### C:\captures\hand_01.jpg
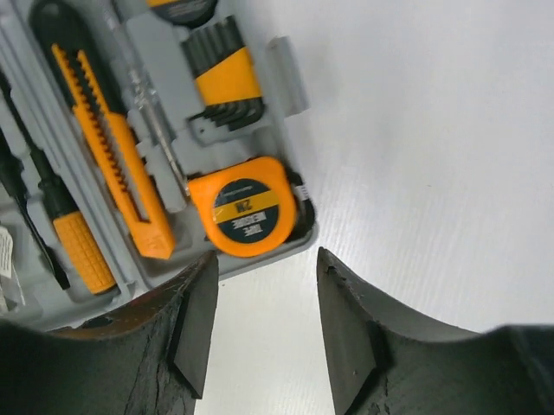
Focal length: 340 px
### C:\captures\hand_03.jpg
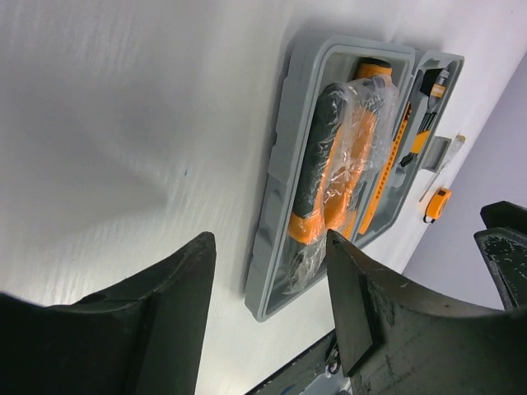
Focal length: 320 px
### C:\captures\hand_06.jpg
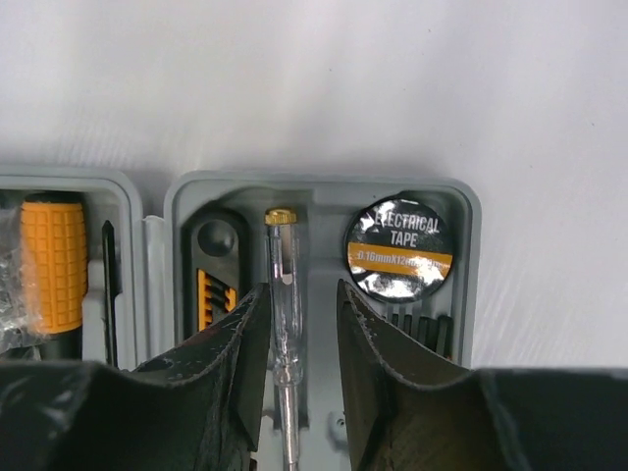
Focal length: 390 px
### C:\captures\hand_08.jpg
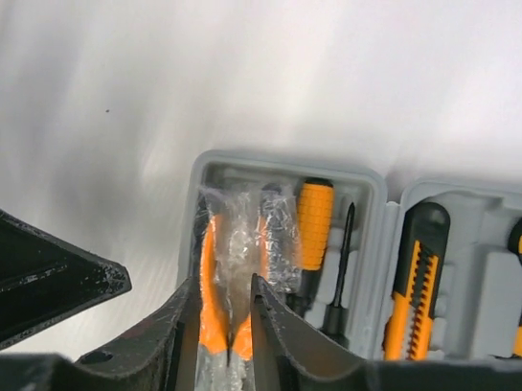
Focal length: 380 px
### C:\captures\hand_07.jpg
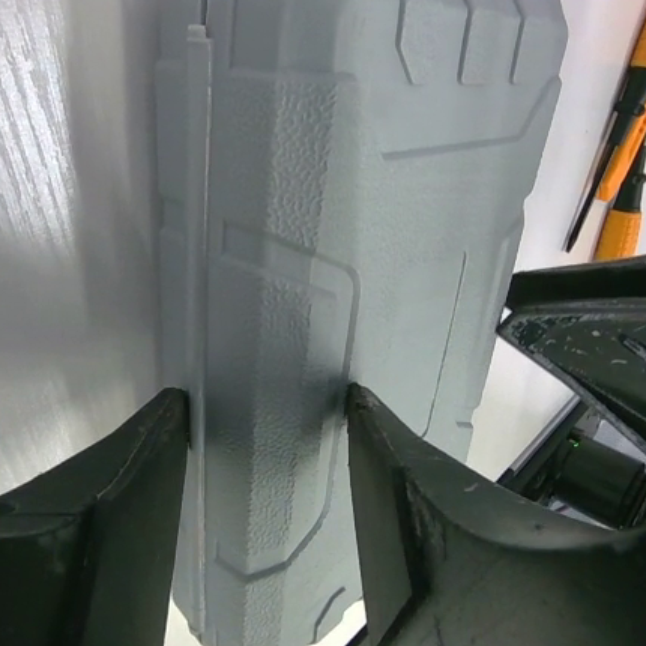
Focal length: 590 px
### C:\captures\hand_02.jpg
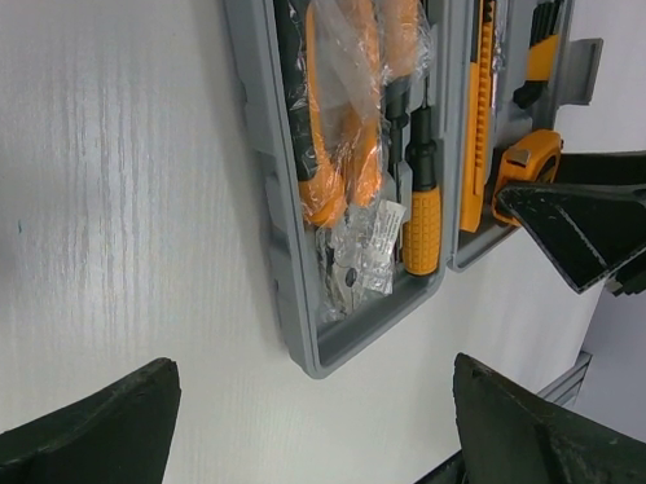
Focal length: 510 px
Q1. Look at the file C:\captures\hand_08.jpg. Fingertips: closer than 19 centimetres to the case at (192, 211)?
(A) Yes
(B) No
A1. A

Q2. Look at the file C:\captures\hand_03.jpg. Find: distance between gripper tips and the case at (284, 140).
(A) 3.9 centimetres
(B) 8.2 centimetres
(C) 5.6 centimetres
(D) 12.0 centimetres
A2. C

